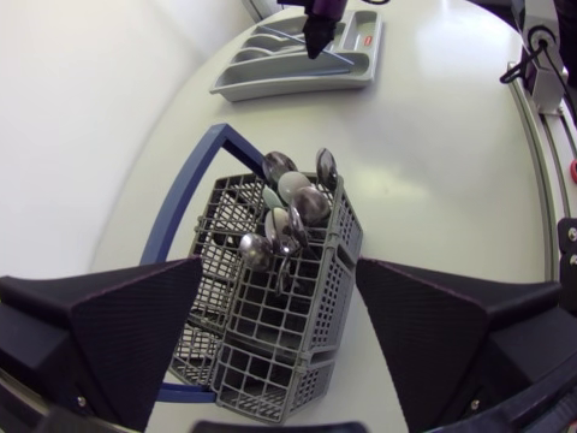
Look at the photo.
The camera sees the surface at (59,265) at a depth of 50.0 cm.
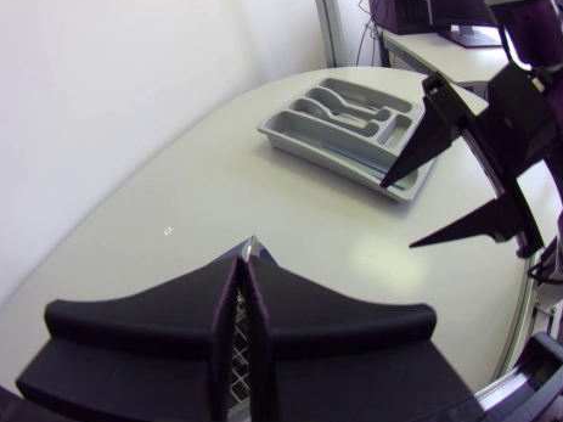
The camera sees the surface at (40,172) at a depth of 46.6 cm.
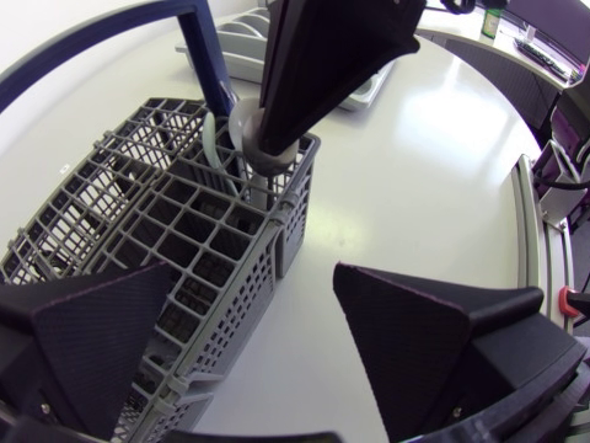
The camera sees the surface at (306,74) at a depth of 8.6 cm.
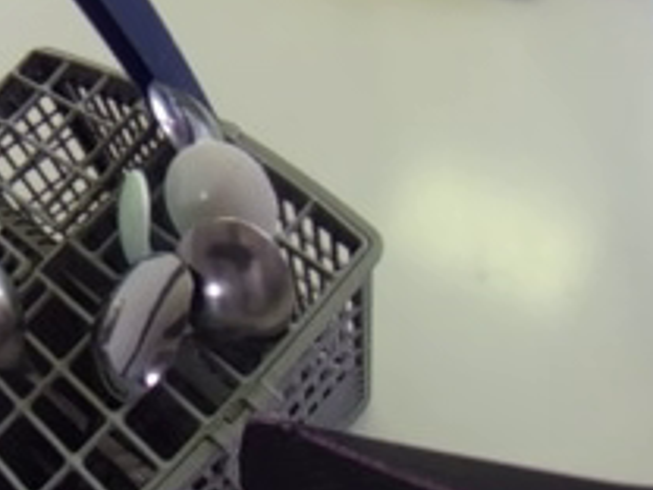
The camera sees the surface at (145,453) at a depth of 16.0 cm.
